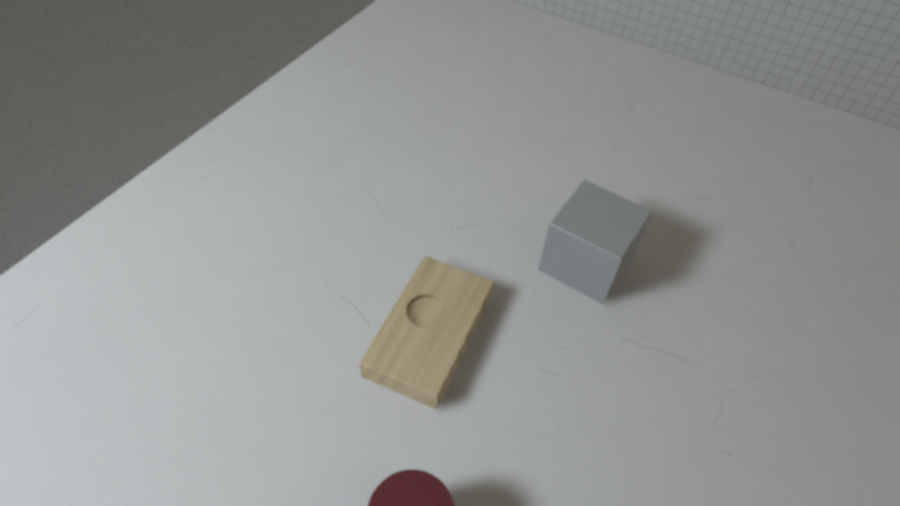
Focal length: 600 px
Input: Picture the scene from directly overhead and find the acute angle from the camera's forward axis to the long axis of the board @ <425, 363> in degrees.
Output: 22
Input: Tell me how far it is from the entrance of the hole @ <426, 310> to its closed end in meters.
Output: 0.003
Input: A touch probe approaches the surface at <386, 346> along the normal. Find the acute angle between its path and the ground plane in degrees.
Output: 90
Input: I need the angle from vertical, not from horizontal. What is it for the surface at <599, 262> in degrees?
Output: 0
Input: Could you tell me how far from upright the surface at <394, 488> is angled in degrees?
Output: 90
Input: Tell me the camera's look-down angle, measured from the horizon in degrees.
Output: 51
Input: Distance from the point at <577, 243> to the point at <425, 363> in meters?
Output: 0.093
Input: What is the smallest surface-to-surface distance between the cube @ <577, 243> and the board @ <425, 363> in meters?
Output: 0.031
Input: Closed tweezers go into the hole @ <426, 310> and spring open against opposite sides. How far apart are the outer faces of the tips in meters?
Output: 0.019
